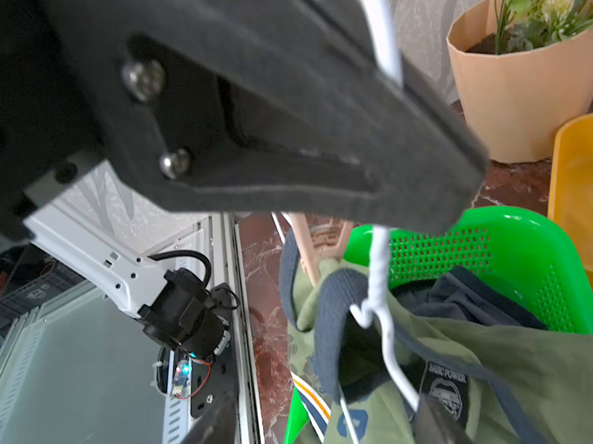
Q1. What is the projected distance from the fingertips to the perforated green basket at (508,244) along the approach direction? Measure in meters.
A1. 0.261 m

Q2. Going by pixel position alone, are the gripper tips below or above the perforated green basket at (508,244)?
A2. below

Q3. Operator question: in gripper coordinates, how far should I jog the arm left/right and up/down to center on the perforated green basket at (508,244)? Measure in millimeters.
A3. 206 mm to the right and 100 mm down

